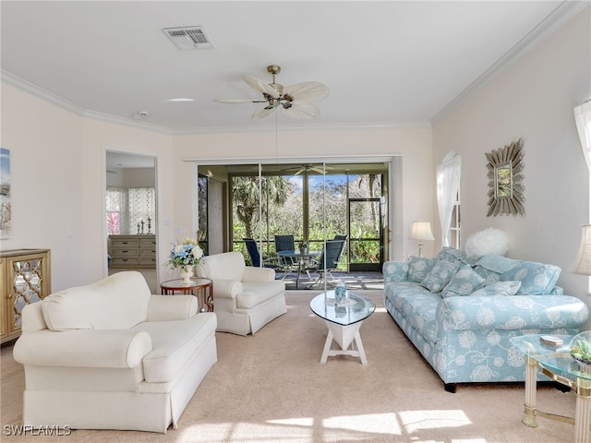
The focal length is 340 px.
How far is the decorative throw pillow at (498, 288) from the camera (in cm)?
266.4
